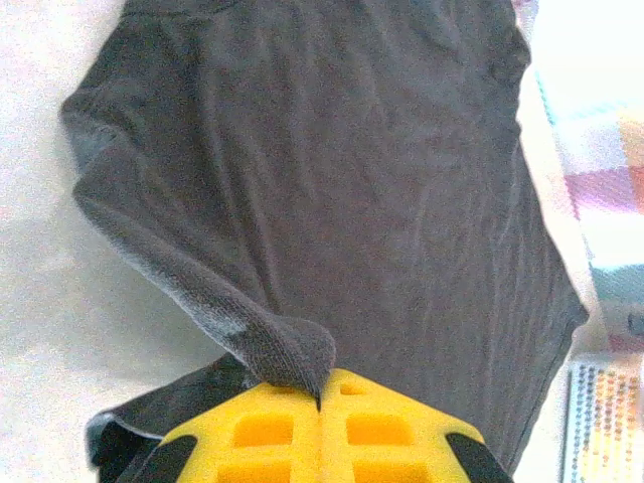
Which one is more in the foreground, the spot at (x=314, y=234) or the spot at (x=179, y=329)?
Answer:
The spot at (x=179, y=329)
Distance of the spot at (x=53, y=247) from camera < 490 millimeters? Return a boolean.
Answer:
True
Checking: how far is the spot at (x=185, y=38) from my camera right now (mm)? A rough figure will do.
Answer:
Around 262 millimeters
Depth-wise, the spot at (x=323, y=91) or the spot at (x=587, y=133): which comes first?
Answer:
The spot at (x=323, y=91)
